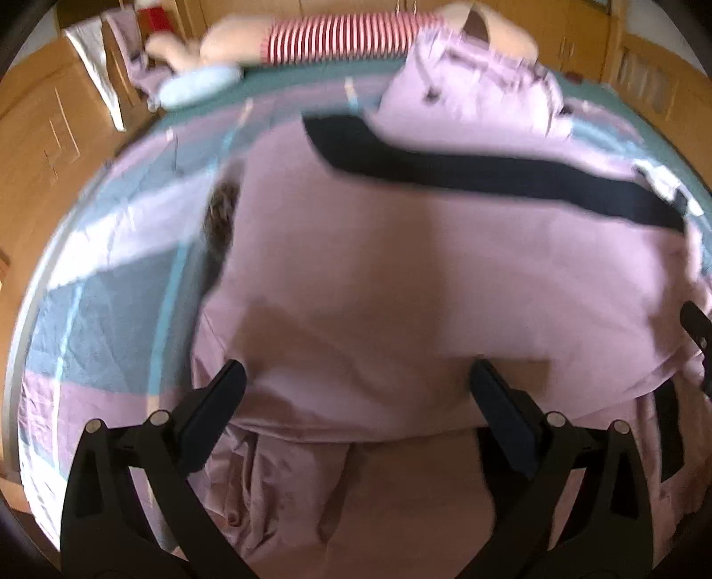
Question: What's the camera depth reading for the spot at column 303, row 340? [mm] Use a full sentence.
Answer: Looking through the camera, the spot at column 303, row 340 is about 112 millimetres away.

Question: The spot at column 169, row 330 — depth? [mm] Use a full sentence.
Answer: In camera coordinates, the spot at column 169, row 330 has a depth of 187 millimetres.

Question: The spot at column 376, row 312 to the spot at column 431, row 112, how far? [mm] Use a full sentence.
Answer: The segment joining the spot at column 376, row 312 and the spot at column 431, row 112 has a length of 249 millimetres.

Question: Estimate how far from the lens the spot at column 492, row 208 is. [mm] Use a full sentence.
Answer: The spot at column 492, row 208 has a depth from the camera of 118 millimetres.

Question: Compare the spot at column 336, row 140 with the spot at column 376, row 312: which one is closer to the camera? Use a full sentence.
Answer: In the depth comparison of the spot at column 336, row 140 and the spot at column 376, row 312, the closer one is the spot at column 376, row 312.

Question: Depth to the spot at column 288, row 393, please. [mm] Use a full sentence.
Answer: In this image, the depth of the spot at column 288, row 393 is roughly 107 millimetres.

Question: How far does the spot at column 431, row 112 lie from the point of view of this shot? [mm] Use a full sentence.
Answer: The spot at column 431, row 112 appears at a camera distance of 245 millimetres.

